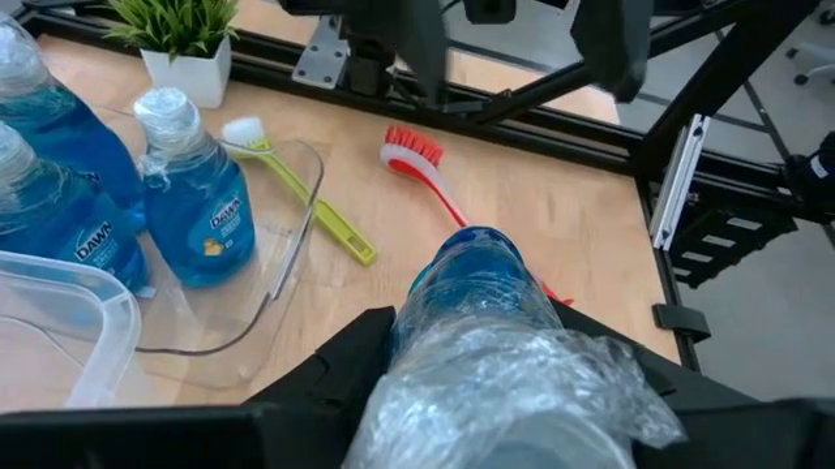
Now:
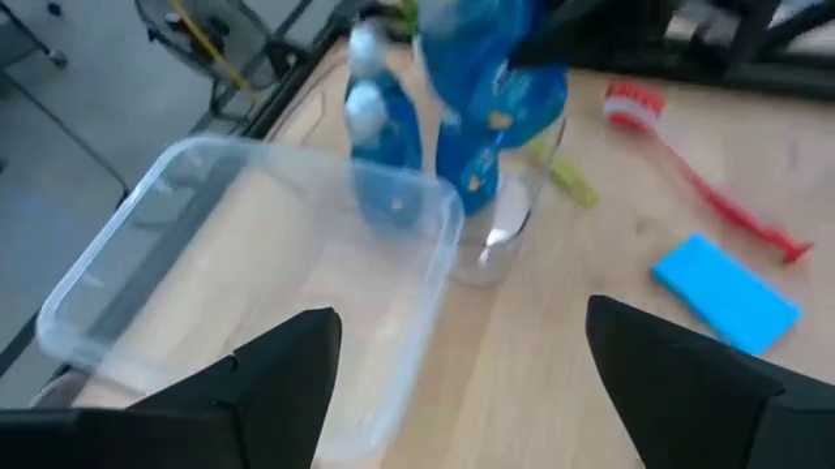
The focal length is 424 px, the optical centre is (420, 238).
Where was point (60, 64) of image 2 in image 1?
out of view
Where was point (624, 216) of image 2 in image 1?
[404, 275]
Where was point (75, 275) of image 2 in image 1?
out of view
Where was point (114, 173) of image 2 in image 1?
out of view
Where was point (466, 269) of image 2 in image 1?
[209, 361]
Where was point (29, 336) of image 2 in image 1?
out of view
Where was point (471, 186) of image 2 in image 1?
[210, 252]
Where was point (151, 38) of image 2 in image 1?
out of view
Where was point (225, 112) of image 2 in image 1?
out of view
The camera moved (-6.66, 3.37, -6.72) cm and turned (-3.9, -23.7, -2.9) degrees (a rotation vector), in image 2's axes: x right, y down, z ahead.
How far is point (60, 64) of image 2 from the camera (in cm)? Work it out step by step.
Match in image 1: out of view, so can't triangulate
Estimated depth ≈ 231.7 cm
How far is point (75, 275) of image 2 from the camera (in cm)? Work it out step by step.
Match in image 1: out of view, so can't triangulate
Estimated depth ≈ 29.1 cm
